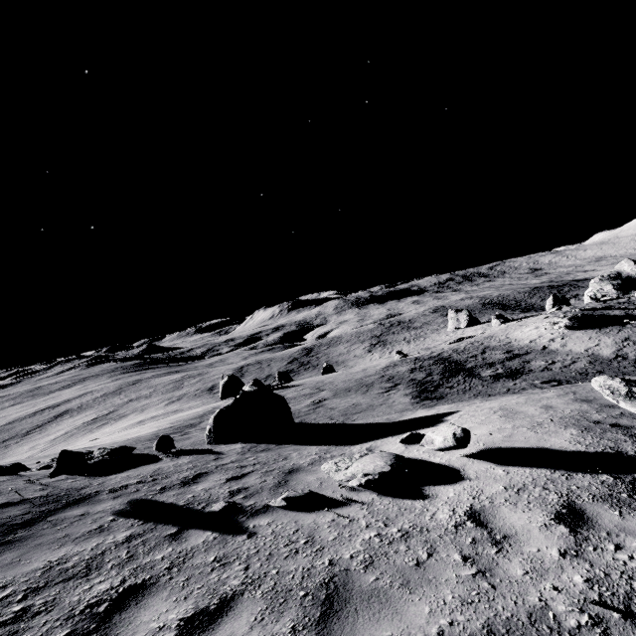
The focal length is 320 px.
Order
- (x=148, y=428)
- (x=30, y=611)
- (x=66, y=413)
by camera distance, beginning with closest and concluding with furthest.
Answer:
(x=30, y=611) < (x=148, y=428) < (x=66, y=413)

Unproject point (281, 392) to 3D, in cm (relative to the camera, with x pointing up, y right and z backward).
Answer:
(-576, -282, -2475)

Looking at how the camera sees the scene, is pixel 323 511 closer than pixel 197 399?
Yes

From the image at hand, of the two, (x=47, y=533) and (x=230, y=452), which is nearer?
(x=47, y=533)

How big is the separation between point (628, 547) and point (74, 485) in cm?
957

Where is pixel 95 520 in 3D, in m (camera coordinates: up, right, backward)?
(-3.35, -3.67, -5.26)

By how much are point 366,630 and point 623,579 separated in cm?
234

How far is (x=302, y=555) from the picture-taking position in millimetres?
3775

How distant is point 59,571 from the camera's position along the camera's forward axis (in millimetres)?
3852

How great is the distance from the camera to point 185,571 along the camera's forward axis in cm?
364

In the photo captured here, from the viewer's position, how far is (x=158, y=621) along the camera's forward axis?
9.53 feet

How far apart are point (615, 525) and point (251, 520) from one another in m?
4.55

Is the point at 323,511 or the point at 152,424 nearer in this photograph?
the point at 323,511

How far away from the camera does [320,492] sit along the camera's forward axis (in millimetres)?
5707

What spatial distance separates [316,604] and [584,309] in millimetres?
43632

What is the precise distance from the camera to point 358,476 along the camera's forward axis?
5844 millimetres

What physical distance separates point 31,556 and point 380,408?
1220cm

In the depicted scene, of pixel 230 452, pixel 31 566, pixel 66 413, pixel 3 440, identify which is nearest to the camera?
pixel 31 566

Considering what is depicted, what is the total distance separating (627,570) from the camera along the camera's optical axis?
9.50ft

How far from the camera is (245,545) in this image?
4.11 m

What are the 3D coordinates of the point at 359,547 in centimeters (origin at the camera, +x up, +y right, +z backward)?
(-277, 50, -384)

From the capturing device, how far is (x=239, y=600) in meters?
3.09

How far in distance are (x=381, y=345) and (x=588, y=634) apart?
73.4 m
